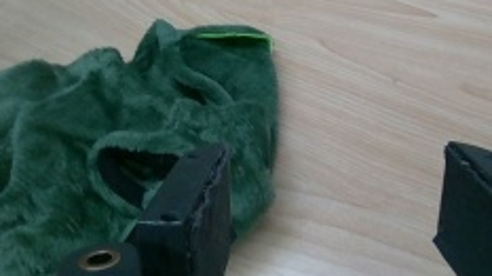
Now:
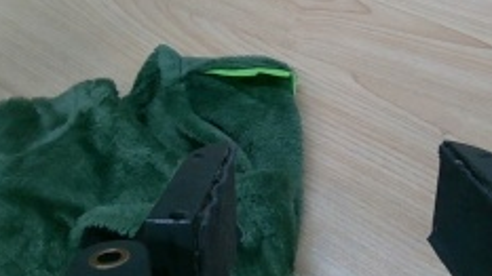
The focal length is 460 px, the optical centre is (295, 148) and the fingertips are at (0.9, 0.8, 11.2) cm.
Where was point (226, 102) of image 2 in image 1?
[214, 57]
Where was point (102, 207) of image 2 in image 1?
[113, 133]
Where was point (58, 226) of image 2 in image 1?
[77, 151]
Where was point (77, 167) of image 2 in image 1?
[90, 111]
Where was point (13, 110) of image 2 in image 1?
[35, 68]
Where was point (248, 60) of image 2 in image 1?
[231, 27]
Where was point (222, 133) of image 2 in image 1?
[211, 79]
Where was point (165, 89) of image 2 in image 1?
[163, 51]
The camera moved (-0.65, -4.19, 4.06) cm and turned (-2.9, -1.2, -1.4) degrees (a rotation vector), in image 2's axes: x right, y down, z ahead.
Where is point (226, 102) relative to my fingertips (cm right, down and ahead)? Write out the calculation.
Match in image 1: (214, 57)
Lens distortion: small
Without the rotation = (214, 57) rotated by (2.9, 1.2, 1.4) degrees = (226, 31)
Disparity in y = 31 − 102 = -71 px
Pixels from centre = 31 − 148 = -117 px
Depth = (focal length × move down − pixels from centre × move ahead) / disparity = (460 × (-4.19) − (-117) × 4.06) / (-71) = (-1927.4 − (-475.02)) / (-71) = -1452.38 / (-71) = 20.5 cm
Right of the camera = (x − centre x) × depth / focal length = (226 − 295) × 20.5 / 460 = -3.1 cm
Down from the camera = (y − centre y) × depth / focal length = (102 − 148) × 20.5 / 460 = -2.0 cm
From the fingertips = (right, down, depth) − fingertips = (-3.1, -2.0, 20.5) − (0.9, 0.8, 11.2) = (-4.0, -2.8, 9.3) cm
Would the fingertips close on that exact spot? no
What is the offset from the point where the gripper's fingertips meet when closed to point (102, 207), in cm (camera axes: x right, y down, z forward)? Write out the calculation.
Match in image 1: (113, 133)
Lens distortion: small
Without the rotation = (113, 133) rotated by (2.9, 1.2, 1.4) degrees = (124, 106)
Disparity in y = 106 − 207 = -101 px
Pixels from centre = 106 − 148 = -42 px
Depth = (focal length × move down − pixels from centre × move ahead) / disparity = (460 × (-4.19) − (-42) × 4.06) / (-101) = (-1927.4 − (-170.52)) / (-101) = -1756.88 / (-101) = 17.4 cm
Right of the camera = (x − centre x) × depth / focal length = (102 − 295) × 17.4 / 460 = -7.3 cm
Down from the camera = (y − centre y) × depth / focal length = (207 − 148) × 17.4 / 460 = 2.2 cm
From the fingertips = (right, down, depth) − fingertips = (-7.3, 2.2, 17.4) − (0.9, 0.8, 11.2) = (-8.2, 1.4, 6.2) cm
Would the fingertips close on that exact spot? no
